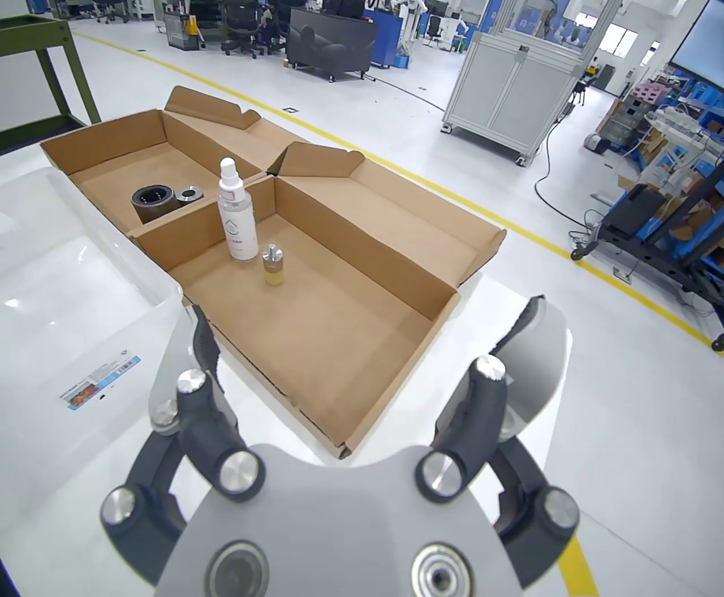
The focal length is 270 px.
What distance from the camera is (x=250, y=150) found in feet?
1.626

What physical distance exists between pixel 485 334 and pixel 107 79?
3.919 metres

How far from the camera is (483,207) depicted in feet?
6.181

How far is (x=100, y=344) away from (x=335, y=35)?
4.200 metres

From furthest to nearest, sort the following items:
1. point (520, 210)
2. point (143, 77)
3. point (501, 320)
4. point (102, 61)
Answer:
point (102, 61)
point (143, 77)
point (520, 210)
point (501, 320)

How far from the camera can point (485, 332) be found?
1.256 feet

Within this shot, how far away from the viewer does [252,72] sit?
3.162 meters

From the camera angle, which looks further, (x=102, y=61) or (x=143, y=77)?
(x=102, y=61)

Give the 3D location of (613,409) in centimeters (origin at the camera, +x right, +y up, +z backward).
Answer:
(109.3, -50.2, -102.6)

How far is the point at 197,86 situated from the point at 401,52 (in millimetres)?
4261

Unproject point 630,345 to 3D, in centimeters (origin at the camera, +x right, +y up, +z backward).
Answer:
(142.3, -29.0, -125.7)

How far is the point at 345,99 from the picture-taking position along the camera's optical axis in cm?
303.3

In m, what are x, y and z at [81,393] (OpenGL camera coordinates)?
(-0.211, -0.083, -0.200)

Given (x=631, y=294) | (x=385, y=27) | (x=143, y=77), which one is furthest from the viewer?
(x=385, y=27)

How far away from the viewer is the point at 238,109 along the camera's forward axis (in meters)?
0.646

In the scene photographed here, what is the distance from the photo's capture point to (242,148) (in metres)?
0.473

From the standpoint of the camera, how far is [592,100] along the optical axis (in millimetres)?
5070

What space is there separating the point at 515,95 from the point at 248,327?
10.588ft

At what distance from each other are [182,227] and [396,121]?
3062mm

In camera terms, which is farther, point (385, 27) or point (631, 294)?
point (385, 27)

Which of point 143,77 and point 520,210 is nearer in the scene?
point 520,210

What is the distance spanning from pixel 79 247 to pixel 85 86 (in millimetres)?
760

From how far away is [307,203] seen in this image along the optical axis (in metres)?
0.410
